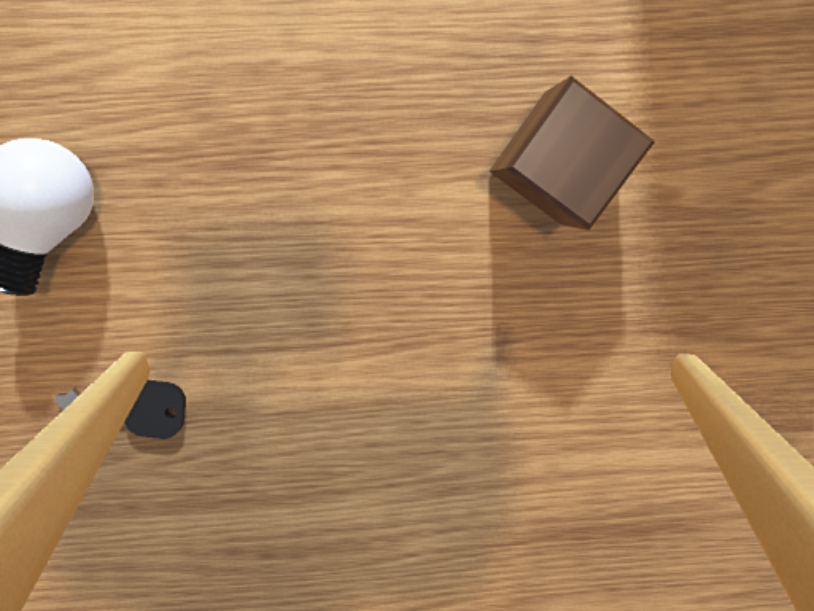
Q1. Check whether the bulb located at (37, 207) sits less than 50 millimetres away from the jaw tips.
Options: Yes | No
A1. No

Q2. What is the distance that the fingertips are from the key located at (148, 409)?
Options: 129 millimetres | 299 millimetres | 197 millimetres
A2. 129 millimetres

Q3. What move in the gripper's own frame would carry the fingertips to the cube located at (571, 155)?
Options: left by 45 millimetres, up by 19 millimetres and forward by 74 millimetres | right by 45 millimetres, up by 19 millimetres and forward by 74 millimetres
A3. right by 45 millimetres, up by 19 millimetres and forward by 74 millimetres

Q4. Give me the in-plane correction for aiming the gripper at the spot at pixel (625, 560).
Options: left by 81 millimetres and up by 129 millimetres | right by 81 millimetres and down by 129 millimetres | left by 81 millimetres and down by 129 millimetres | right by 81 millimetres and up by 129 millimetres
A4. right by 81 millimetres and down by 129 millimetres

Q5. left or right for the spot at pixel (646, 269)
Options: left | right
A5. right

